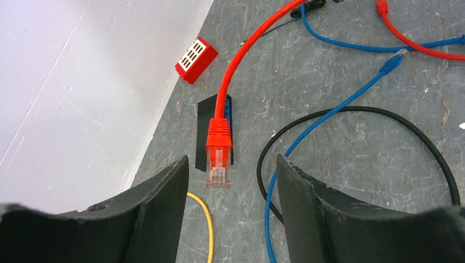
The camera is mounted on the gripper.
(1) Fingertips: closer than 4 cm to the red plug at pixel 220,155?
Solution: Yes
